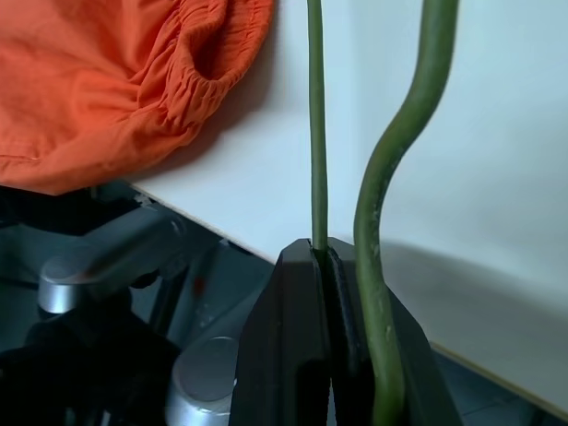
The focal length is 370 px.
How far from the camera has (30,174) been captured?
0.187m

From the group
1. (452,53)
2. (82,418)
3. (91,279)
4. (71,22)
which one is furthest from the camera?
(91,279)

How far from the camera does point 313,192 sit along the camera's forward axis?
94 mm

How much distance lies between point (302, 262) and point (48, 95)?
0.197m

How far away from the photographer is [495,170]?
0.331ft

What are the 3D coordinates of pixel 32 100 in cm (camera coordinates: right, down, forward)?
(-14.4, -6.4, 20.5)

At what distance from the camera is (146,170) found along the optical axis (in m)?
0.171

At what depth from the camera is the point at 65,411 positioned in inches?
10.94

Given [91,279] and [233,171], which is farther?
[91,279]

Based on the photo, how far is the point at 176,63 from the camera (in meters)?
0.140

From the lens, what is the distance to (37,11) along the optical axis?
0.204m

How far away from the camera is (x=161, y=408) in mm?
304

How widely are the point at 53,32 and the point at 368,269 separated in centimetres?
22.7

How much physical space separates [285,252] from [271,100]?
76 mm

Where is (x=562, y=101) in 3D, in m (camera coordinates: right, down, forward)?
(0.073, -0.029, 0.095)

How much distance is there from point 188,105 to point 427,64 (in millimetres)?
110

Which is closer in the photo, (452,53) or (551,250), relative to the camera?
(452,53)

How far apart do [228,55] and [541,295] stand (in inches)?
5.31

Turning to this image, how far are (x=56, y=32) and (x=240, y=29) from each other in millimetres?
123

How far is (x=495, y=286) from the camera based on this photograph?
0.101m

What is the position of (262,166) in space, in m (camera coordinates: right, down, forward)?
(-0.008, -0.018, 0.139)

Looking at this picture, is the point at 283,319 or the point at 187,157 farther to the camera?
the point at 187,157

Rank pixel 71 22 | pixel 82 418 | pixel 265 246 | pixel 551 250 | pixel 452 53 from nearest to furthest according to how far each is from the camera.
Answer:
pixel 452 53 < pixel 551 250 < pixel 265 246 < pixel 71 22 < pixel 82 418
